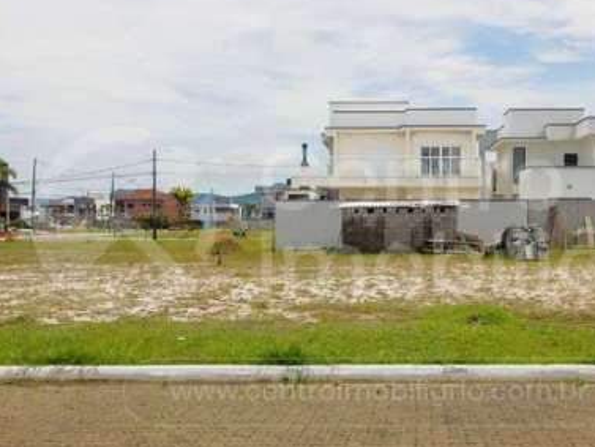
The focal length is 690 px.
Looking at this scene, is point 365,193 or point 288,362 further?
point 365,193

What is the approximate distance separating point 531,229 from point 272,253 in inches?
365

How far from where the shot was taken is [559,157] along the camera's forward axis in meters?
38.8

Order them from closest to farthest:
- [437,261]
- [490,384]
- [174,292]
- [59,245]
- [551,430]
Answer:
[551,430]
[490,384]
[174,292]
[437,261]
[59,245]

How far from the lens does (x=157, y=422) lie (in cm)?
559

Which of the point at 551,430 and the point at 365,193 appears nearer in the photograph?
the point at 551,430

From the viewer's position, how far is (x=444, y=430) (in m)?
5.13

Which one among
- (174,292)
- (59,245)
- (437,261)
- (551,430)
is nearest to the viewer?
(551,430)

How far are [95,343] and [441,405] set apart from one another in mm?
4328

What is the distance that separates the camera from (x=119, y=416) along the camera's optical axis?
5.81m

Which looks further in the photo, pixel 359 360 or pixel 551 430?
pixel 359 360

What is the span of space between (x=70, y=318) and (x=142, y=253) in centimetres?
1780

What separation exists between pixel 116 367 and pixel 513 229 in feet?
57.5

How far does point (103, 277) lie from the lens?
17.8 m

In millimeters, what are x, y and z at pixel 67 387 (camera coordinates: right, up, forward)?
(-2151, -1550, 6832)

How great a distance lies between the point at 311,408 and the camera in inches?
230

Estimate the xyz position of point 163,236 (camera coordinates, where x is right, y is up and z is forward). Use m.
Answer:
(-9.36, -0.90, 50.54)

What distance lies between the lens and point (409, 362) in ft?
22.9

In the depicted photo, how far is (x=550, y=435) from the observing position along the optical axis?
4.90 metres

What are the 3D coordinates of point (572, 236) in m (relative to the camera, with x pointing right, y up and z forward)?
(10.66, -0.49, 25.99)

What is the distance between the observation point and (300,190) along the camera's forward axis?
36547 mm

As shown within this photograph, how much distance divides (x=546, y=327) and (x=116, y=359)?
5.35 metres

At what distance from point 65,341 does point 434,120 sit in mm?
30705
